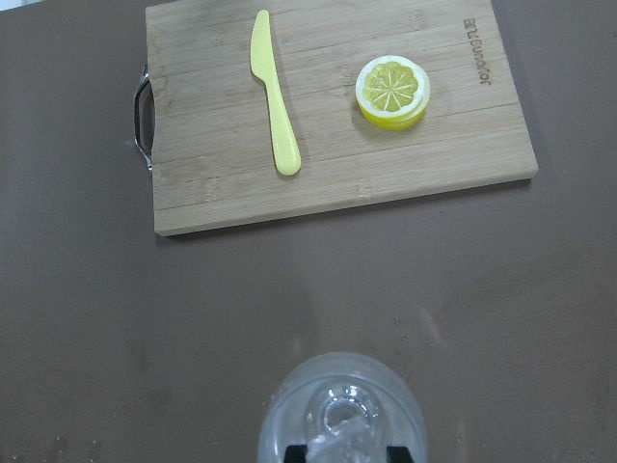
Could you check if point (12, 106) is closer to the camera than 100 cm? -> Yes
Could you check if point (458, 170) is closer to the camera than 90 cm? -> Yes
Could you check if point (270, 367) is closer to the camera than 80 cm? -> Yes
Could you check if point (73, 60) is closer to the camera than 20 cm? -> No
Could you check if point (502, 289) is closer to the camera than 20 cm? -> No
Could you check if point (242, 287) is closer to the camera than 20 cm? -> No
How far back from the lens is point (258, 233)? -> 39.6 cm
how far apart point (12, 106) and point (242, 287) -> 31.6 cm
